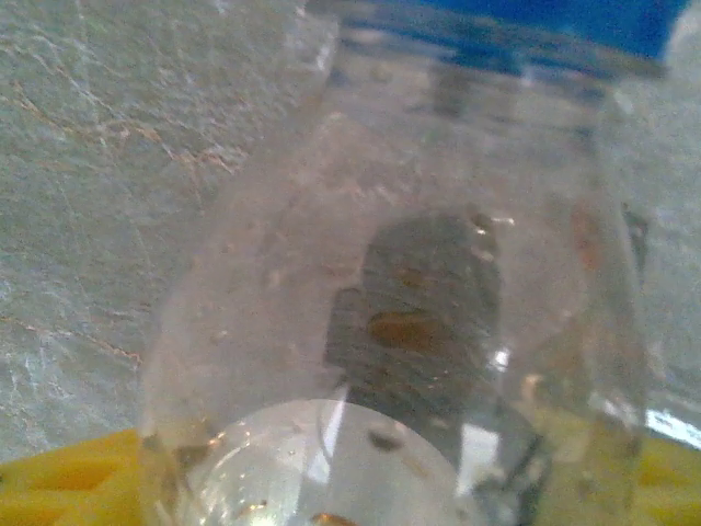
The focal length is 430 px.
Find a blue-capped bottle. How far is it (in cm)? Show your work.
Pixel: (398, 342)
Edges: (193, 263), (631, 263)
Apparent size = 631 - 193 = 438 px
True size: about 8.9 cm
Depth = focal length * true size / apparent size = 430 * 8.9 / 438 = 8.7 cm
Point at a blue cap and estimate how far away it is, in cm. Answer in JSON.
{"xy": [583, 33], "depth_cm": 6.4}
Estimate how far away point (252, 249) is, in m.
0.090
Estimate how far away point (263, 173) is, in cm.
8.6
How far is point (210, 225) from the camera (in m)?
0.095
